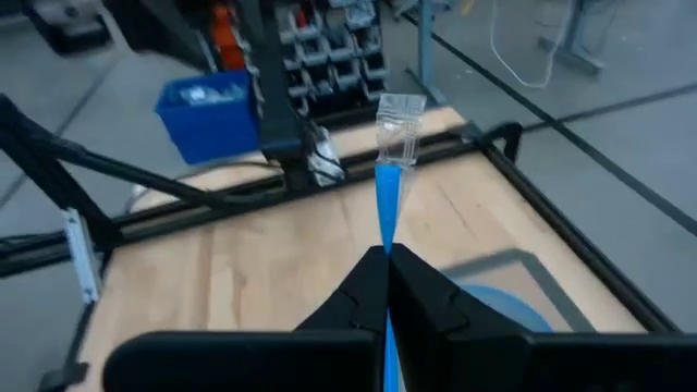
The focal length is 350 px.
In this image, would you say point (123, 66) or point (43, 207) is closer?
point (43, 207)

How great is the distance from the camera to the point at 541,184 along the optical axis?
1.800 metres

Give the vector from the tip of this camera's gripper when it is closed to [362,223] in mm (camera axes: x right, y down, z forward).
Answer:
(9, 25, 496)

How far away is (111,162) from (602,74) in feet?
10.207

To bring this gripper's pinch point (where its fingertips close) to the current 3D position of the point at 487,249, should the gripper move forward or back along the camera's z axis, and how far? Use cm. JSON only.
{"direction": "forward", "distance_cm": 42.2}

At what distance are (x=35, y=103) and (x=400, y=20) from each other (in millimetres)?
3819

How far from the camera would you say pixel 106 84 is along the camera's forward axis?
3.576 m

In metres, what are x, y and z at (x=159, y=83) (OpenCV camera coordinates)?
(-1.852, -1.116, 3.378)

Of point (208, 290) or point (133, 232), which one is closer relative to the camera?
point (208, 290)

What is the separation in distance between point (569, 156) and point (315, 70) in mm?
1558

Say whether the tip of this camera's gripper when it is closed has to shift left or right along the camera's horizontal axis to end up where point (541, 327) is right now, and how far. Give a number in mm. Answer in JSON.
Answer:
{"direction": "right", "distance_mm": 197}

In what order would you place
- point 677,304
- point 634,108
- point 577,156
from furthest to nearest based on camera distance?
1. point 634,108
2. point 577,156
3. point 677,304

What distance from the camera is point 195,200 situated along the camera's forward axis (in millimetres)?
620

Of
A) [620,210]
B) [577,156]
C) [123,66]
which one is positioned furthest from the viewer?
[123,66]

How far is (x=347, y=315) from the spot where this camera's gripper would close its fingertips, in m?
0.048

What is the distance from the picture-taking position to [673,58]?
2.565 metres

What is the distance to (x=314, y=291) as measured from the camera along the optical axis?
1.704 feet

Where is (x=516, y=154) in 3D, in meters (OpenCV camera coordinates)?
(0.334, -0.089, 0.702)

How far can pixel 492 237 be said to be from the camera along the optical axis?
546mm

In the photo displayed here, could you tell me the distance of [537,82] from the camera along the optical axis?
2.587 metres

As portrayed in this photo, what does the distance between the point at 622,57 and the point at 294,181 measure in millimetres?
3190

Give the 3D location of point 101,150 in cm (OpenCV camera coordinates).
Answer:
(-184.5, -35.3, 257.9)

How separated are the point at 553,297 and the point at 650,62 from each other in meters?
3.079

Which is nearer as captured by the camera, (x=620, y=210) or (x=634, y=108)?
(x=620, y=210)

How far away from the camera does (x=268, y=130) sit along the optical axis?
57.3cm

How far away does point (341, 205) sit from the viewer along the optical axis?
0.646m

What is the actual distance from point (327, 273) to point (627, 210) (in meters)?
1.687
